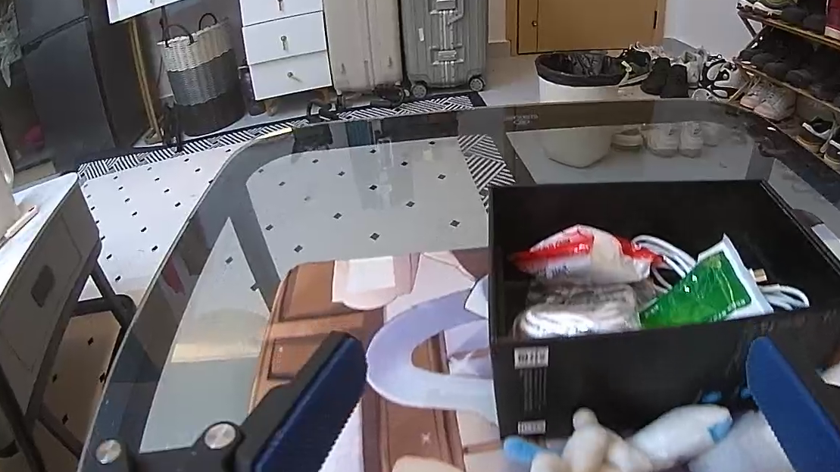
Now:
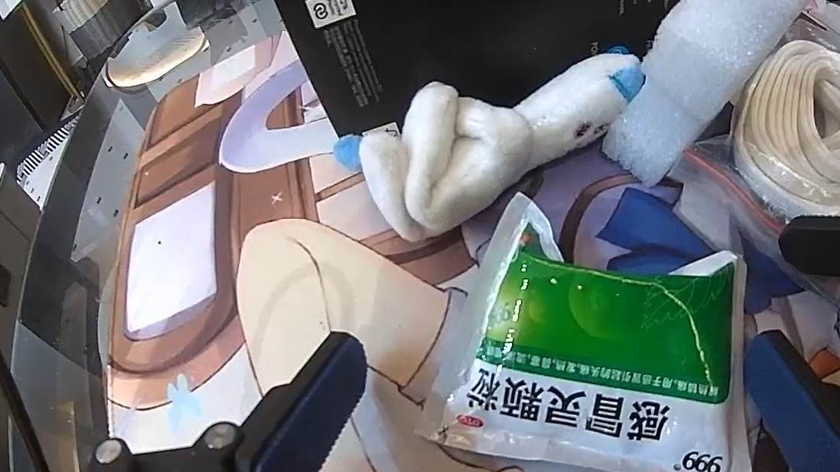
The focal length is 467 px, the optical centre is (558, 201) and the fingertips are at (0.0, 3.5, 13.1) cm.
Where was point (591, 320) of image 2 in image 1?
out of view
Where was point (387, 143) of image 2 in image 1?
[556, 462]
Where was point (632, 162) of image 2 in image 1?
out of view
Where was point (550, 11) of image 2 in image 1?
[680, 375]
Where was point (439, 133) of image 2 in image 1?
[595, 464]
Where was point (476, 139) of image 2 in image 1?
[615, 467]
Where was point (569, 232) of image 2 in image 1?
out of view
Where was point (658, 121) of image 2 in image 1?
[736, 468]
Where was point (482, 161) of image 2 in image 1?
out of view
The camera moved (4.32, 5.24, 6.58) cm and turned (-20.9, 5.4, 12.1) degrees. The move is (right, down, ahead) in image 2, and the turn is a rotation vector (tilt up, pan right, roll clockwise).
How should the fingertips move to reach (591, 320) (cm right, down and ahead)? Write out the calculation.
Match in image 1: out of view, so can't triangulate
Estimated depth ≈ 10.8 cm
Right of the camera = (x - centre x) × depth / focal length = (591 - 558) × 10.8 / 467 = 0.8 cm
Down from the camera = (y - centre y) × depth / focal length = (320 - 201) × 10.8 / 467 = 2.8 cm
Offset = (right, down, depth) - fingertips = (0.8, 2.8, 10.8) - (0.0, 3.5, 13.1) = (0.8, -0.7, -2.3) cm
Would closing now pinch that exact spot? maybe
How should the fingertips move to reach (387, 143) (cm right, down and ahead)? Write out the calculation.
Match in image 1: (556, 462)
Lens distortion: too large to triangulate
Estimated depth ≈ 11.8 cm
Right of the camera ≈ -4.6 cm
Down from the camera ≈ -1.5 cm
Offset = (right, down, depth) - fingertips = (-4.6, -1.5, 11.8) - (0.0, 3.5, 13.1) = (-4.6, -5.0, -1.3) cm
Would closing now pinch that exact spot? no
